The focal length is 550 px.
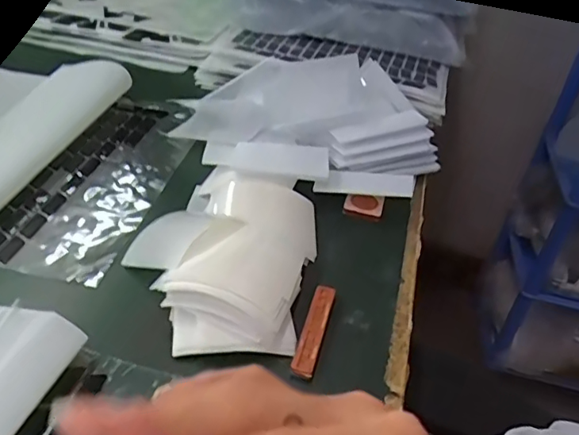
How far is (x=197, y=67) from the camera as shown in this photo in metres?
0.593

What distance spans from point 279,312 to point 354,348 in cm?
4.9

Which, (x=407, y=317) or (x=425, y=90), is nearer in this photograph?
(x=407, y=317)

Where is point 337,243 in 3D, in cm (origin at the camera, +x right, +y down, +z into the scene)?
(3.4, 1.8, 39.3)

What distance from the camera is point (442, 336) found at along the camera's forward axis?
1492mm

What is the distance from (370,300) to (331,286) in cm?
2.7

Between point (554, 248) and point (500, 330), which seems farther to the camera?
point (500, 330)

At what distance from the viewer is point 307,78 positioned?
0.522 meters

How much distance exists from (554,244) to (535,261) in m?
0.056

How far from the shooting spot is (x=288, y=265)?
0.359 metres

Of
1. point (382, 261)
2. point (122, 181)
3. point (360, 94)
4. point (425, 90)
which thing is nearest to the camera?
point (382, 261)

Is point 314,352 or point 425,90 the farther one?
point 425,90

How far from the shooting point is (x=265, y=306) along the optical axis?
12.29 inches

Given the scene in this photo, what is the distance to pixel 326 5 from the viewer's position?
634mm

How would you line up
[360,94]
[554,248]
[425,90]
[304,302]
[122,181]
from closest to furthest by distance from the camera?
1. [304,302]
2. [122,181]
3. [360,94]
4. [425,90]
5. [554,248]

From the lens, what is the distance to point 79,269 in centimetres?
35.3

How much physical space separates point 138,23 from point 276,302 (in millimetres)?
455

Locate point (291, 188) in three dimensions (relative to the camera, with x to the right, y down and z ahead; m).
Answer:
(0.002, -0.022, 0.423)

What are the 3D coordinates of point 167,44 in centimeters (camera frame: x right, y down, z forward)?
(-13.5, -19.2, 61.4)

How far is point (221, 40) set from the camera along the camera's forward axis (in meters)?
0.618

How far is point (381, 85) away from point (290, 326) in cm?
29.0

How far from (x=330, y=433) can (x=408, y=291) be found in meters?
0.218

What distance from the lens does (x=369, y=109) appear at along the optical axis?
19.70 inches
